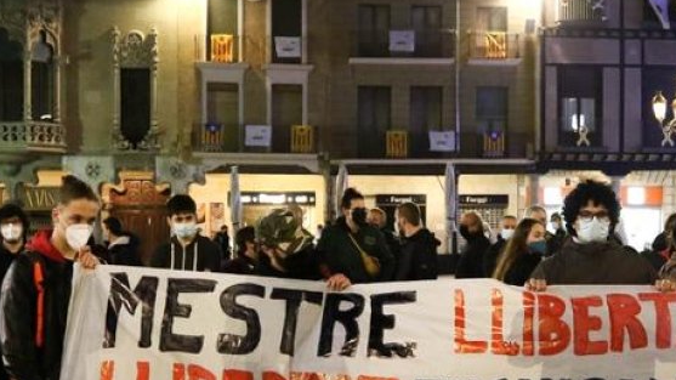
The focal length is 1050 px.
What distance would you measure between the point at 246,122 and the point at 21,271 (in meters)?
32.9

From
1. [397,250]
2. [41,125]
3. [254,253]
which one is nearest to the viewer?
[254,253]

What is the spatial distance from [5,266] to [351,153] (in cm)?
3014

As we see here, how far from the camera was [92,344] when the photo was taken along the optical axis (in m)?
5.98

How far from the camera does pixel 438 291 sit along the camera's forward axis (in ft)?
20.1

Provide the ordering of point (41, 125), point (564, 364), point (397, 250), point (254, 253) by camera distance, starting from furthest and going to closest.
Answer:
point (41, 125), point (397, 250), point (254, 253), point (564, 364)

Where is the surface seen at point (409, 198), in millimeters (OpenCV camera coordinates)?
(2654, 312, 38532)

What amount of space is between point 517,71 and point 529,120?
1899 mm

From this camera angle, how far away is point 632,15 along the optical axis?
37.7 m

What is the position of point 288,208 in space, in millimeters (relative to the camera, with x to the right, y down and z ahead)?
(-293, 109, 6372)

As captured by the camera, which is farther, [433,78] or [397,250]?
[433,78]

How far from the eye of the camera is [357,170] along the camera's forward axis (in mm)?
38193

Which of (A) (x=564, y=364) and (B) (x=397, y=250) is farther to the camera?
(B) (x=397, y=250)

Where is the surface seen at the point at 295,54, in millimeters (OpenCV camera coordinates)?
(-1513, -4954, 38458)

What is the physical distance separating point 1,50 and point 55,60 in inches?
69.8

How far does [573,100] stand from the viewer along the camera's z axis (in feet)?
125

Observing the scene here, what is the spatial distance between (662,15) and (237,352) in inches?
1347

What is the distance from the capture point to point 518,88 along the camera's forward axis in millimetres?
38353

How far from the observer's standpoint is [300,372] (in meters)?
6.02

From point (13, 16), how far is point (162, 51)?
4.96m

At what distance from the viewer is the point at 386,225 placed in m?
16.3

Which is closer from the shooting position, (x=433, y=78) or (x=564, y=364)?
(x=564, y=364)

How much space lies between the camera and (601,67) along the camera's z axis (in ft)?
124
